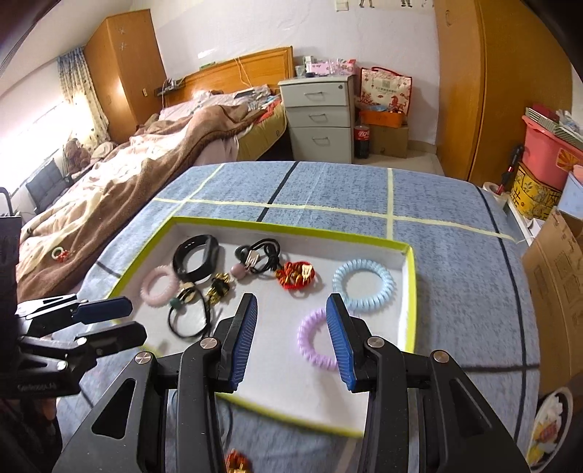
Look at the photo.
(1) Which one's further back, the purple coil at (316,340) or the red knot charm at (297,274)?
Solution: the red knot charm
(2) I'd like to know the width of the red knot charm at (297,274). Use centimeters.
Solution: That'd be about 2.5 cm.
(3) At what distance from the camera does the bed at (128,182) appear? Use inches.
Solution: Approximately 25.6 in.
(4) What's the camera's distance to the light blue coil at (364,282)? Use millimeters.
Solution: About 188 mm from the camera.
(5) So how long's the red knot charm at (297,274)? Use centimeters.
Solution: It's 3.6 cm long.
